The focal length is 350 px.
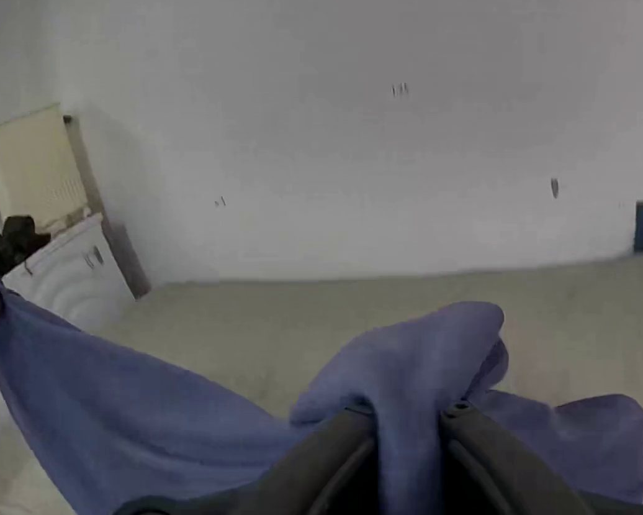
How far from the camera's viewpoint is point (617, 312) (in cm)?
49.9

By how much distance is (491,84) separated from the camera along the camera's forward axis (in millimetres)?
649

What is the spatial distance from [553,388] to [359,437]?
1.711ft

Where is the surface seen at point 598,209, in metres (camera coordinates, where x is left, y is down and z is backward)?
(-0.663, -0.112, -0.664)

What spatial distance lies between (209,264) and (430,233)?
2.644ft

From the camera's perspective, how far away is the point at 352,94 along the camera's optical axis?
79.3cm

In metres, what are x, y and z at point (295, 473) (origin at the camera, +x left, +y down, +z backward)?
(0.008, 0.047, -0.069)

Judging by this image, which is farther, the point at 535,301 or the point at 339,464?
the point at 535,301

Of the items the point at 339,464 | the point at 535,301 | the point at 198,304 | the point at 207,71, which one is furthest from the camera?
the point at 198,304

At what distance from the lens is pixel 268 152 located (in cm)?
96.3

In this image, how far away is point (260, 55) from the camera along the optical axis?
838 mm

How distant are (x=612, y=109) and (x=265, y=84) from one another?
0.87 meters

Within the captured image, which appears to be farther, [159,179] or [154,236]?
[154,236]

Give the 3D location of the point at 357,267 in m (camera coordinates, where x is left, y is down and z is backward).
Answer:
(-0.102, 0.029, -1.018)

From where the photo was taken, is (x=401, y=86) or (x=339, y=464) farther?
(x=401, y=86)

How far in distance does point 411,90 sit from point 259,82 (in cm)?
41.4

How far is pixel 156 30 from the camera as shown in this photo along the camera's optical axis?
0.93 metres

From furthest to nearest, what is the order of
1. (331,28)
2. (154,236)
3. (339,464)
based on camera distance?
(154,236) → (331,28) → (339,464)

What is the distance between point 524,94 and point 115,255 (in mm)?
1613

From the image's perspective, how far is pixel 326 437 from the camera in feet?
0.27

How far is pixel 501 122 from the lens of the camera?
0.68 m

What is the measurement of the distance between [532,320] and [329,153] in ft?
2.06

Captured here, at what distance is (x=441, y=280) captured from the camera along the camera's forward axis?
84.3 centimetres
